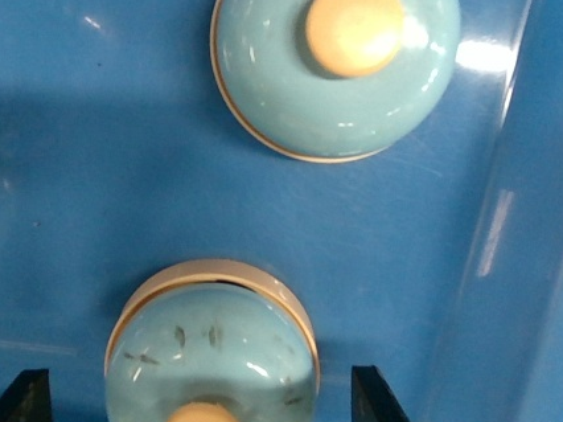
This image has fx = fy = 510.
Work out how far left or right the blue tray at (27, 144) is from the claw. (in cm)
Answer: Around 5.1 centimetres to the left.
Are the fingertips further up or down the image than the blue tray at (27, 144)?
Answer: The fingertips are further down in the image.
